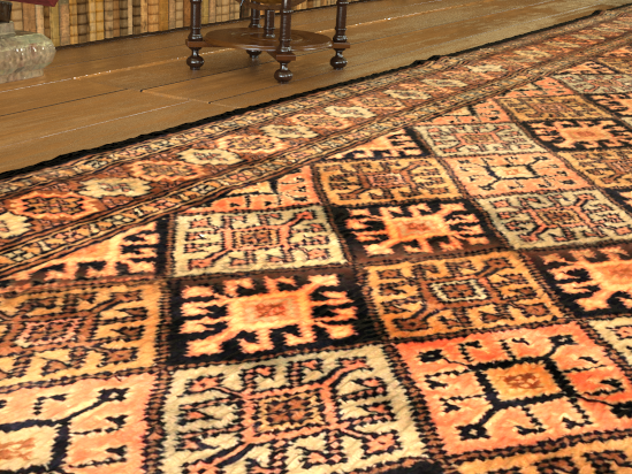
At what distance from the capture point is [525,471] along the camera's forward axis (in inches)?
99.2

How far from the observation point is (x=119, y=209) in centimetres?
431

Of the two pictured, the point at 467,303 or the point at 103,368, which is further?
the point at 467,303

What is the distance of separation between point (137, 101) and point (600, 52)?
15.1ft

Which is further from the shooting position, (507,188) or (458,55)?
(458,55)

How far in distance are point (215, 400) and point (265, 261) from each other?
1098mm

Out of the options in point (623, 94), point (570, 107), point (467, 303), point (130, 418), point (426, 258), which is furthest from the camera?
point (623, 94)

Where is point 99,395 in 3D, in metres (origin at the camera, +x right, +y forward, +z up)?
(-0.59, 2.75, -0.43)

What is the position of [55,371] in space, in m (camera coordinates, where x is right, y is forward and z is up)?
(-0.74, 2.87, -0.38)

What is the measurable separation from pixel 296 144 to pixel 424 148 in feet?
2.27

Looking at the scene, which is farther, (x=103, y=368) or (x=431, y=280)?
(x=431, y=280)

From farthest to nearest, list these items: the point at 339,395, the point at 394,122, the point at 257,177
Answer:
the point at 394,122
the point at 257,177
the point at 339,395

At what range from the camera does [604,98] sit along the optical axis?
722 centimetres

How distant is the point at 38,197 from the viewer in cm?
441

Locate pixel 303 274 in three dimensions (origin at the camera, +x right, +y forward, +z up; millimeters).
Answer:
(-47, 3710, -137)

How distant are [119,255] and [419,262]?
1.13 metres

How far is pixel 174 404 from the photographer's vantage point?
273cm

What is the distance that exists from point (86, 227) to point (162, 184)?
698 millimetres

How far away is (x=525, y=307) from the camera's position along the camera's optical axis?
353cm

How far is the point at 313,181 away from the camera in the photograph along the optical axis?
16.0ft

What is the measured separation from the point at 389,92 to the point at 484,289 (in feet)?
11.7

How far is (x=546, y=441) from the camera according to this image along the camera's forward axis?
8.71 ft

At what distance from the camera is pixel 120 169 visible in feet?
16.0
